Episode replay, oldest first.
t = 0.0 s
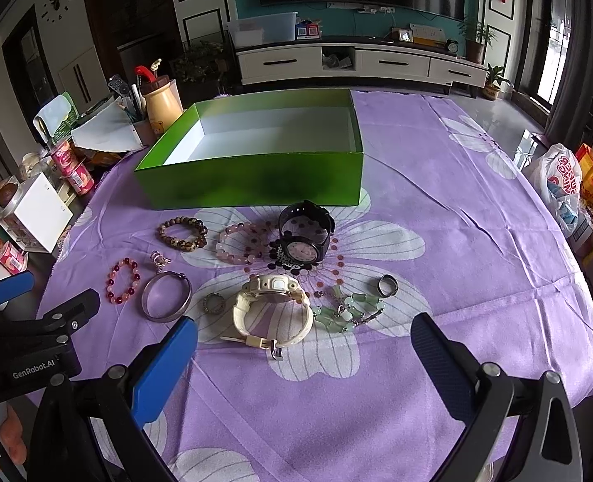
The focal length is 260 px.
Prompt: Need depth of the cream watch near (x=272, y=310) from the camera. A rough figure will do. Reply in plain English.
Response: Roughly 223 mm.

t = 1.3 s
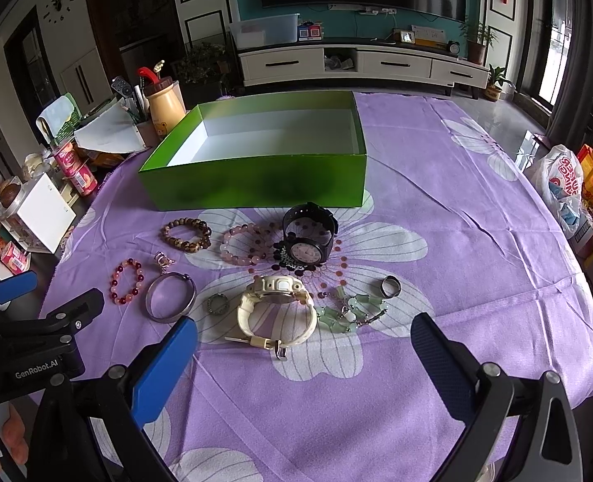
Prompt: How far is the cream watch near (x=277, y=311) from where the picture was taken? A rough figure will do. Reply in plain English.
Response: The cream watch near (x=277, y=311) sits about 225 mm away.

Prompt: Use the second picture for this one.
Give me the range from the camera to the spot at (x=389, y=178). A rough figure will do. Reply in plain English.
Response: 321 mm from the camera.

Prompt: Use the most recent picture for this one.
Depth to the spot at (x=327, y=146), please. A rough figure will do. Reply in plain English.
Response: Maybe 373 mm.

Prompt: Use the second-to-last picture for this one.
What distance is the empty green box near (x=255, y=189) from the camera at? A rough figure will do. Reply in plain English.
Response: Maybe 283 mm.

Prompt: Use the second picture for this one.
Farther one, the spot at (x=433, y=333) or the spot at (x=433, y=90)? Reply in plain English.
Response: The spot at (x=433, y=90) is deeper.

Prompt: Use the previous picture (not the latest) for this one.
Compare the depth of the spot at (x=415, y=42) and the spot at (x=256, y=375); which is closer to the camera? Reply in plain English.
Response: Closer: the spot at (x=256, y=375)

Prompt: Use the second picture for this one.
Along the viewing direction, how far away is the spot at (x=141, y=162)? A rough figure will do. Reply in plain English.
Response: It's about 433 mm away.

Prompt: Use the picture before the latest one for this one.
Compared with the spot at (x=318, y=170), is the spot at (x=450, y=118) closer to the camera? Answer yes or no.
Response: no

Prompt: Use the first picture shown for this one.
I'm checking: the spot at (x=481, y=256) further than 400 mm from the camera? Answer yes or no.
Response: no

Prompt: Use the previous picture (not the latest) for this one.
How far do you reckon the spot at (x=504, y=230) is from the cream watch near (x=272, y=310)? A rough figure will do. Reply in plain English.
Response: Somewhere around 295 mm.

